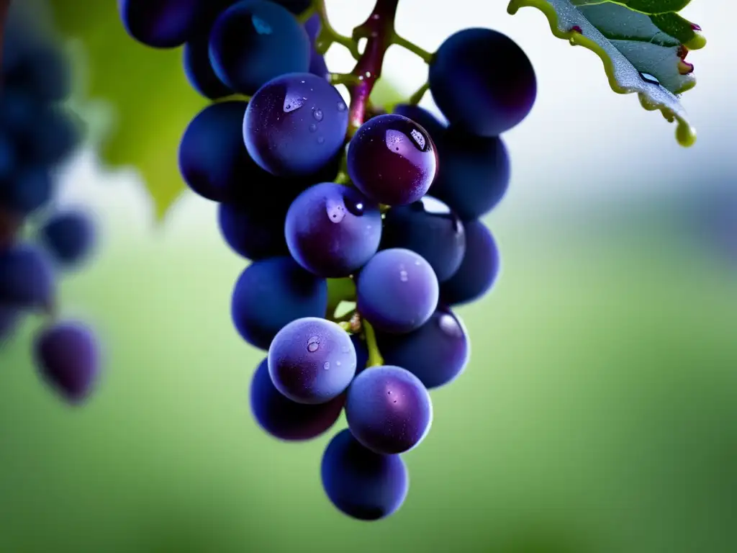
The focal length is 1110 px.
What is the depth value of the dark purple grape near (483,81) in mm? About 180 mm.
How wide does the dark purple grape near (483,81) measure in mm? About 18 mm.
